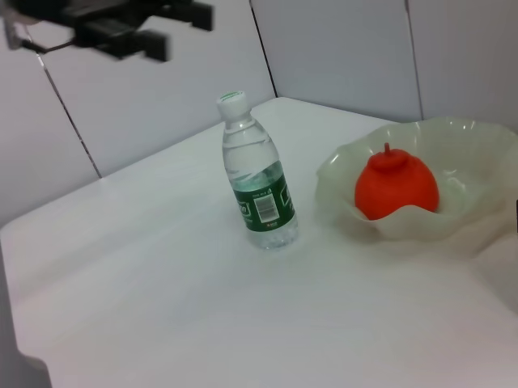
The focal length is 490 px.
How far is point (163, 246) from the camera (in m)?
0.64
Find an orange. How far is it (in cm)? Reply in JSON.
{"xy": [397, 187], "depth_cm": 51.0}
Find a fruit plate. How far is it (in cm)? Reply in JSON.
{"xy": [452, 136], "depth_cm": 58.2}
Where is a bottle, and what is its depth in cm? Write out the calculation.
Position in the image: (259, 186)
Opposite edges: (228, 93), (280, 246)
Size in pixels = sqrt((280 - 228)^2 + (246 - 93)^2) = 162 px
Actual size: about 17.9 cm
Depth = focal length * actual size / size in pixels = 490 * 17.9 / 162 = 54.1 cm
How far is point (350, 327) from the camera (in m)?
0.42
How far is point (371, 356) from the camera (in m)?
0.39
